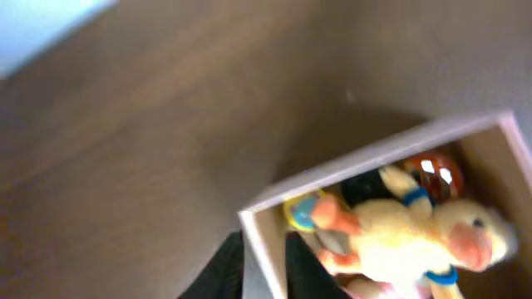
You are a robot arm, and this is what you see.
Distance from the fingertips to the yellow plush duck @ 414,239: 6.0 inches.
